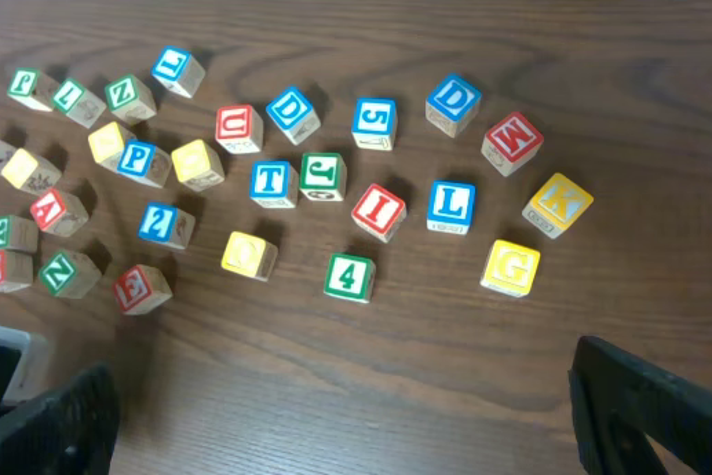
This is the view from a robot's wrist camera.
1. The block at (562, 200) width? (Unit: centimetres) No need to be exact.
4 centimetres
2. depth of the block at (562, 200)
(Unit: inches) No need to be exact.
12 inches
